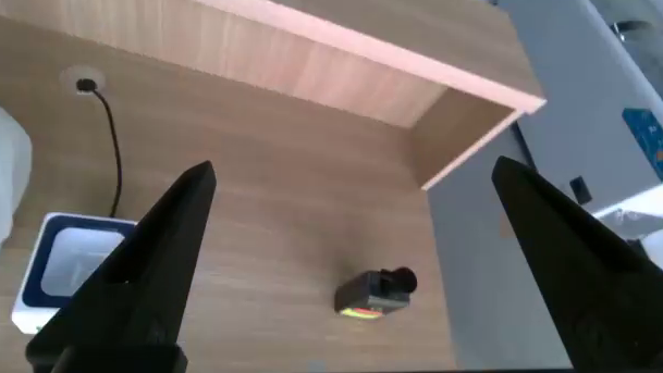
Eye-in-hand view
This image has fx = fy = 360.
How far does the point at (x=53, y=360) lie from the point of view of this shot?
Roughly 62 mm.
Please report the distance between the lens and the point at (x=184, y=235).
That's 99 mm.
how far between the point at (x=53, y=360) and the point at (x=171, y=268)
Looks like 31 mm.
Of the point at (x=412, y=303) and the point at (x=639, y=332), which lies nearer to the camera?
Pretty sure it's the point at (x=639, y=332).
how far apart the point at (x=412, y=303) and the point at (x=387, y=288)
I'd say 131 mm.
